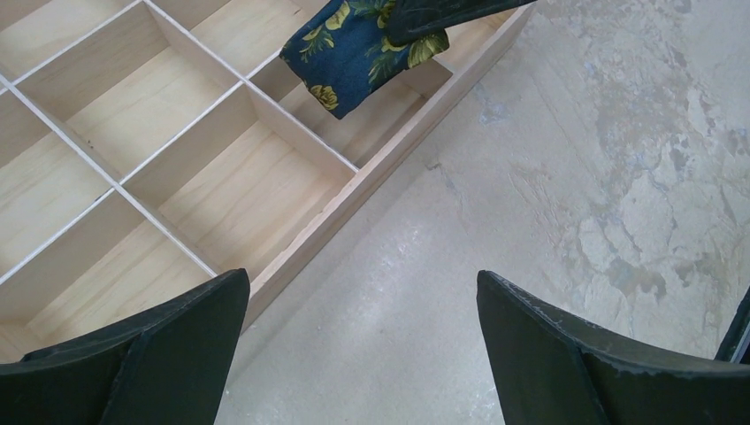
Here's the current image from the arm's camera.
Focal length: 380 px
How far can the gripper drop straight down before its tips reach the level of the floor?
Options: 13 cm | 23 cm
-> 13 cm
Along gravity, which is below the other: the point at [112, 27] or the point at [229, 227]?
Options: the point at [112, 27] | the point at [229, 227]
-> the point at [229, 227]
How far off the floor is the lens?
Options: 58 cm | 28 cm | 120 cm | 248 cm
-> 28 cm
